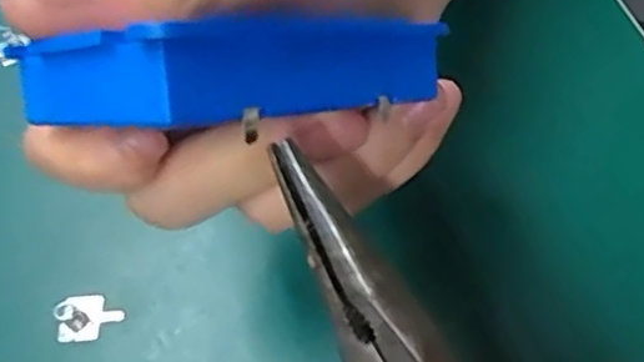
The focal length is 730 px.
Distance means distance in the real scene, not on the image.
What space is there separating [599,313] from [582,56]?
0.322ft

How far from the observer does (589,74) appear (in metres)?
0.267

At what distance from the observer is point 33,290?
0.889 feet

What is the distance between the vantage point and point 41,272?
27.4 centimetres

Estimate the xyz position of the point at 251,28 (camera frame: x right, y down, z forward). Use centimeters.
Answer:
(-1.1, -2.5, 12.3)

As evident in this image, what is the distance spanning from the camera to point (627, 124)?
0.259 metres

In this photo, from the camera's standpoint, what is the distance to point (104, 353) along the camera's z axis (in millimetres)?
253

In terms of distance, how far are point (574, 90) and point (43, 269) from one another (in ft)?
0.653

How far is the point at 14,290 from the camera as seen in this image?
272 millimetres

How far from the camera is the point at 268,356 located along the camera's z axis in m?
0.243

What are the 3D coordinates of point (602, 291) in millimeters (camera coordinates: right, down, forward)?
(95, 38, 240)

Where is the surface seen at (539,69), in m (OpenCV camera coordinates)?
(0.082, -0.042, 0.264)

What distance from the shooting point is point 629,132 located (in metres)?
0.258

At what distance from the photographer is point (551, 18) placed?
273 millimetres
